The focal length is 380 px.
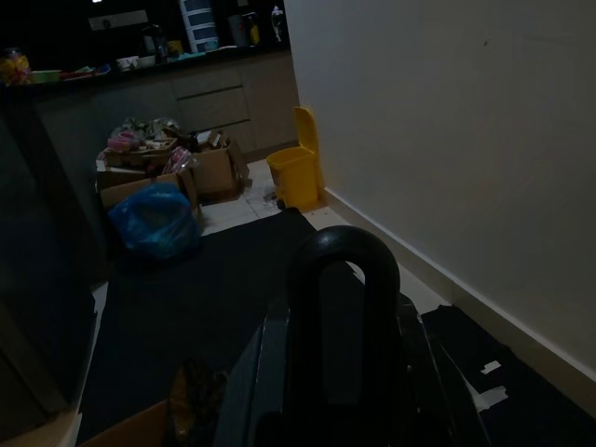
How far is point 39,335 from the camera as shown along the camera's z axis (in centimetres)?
89.6

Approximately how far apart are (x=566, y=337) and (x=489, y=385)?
0.19m

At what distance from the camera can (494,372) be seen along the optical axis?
845 millimetres

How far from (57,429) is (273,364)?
3.711ft

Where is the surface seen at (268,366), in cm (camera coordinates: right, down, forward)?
(-0.6, 2.8, 7.2)

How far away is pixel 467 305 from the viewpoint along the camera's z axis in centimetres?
100.2

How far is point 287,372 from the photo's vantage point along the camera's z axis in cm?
7.0

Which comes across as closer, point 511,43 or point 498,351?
point 511,43

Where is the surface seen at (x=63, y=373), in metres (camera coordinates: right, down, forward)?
(-0.601, 0.387, 0.947)

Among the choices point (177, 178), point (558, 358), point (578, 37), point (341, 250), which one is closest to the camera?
point (341, 250)

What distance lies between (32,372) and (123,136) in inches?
44.72

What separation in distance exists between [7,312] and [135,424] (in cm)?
38.0

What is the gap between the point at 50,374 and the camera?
2.907ft

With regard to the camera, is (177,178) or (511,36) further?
(177,178)

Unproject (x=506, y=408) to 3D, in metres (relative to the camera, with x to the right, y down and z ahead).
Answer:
(0.420, 0.383, 0.764)

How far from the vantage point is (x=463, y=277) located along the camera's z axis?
3.290 feet

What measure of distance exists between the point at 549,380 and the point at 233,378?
0.95 meters

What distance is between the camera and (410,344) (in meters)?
0.08

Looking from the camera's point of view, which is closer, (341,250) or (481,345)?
(341,250)

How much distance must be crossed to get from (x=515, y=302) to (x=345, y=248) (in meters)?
0.93

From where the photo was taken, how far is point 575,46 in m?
0.57

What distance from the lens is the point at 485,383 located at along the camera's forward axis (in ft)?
2.70

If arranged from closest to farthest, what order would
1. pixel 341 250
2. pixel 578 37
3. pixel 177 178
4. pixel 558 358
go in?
pixel 341 250 → pixel 578 37 → pixel 558 358 → pixel 177 178
